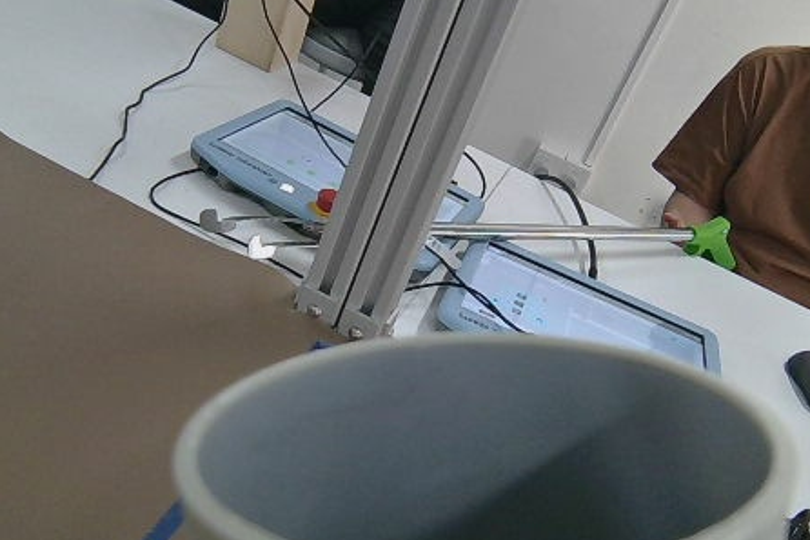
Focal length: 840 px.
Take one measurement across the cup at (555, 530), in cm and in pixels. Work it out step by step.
True size ≈ 7.8 cm
Edges: (191, 530), (781, 530)
Apparent size = 781 − 191 = 590 px
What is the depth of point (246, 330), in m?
0.56
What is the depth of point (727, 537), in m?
0.10
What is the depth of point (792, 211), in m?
1.42
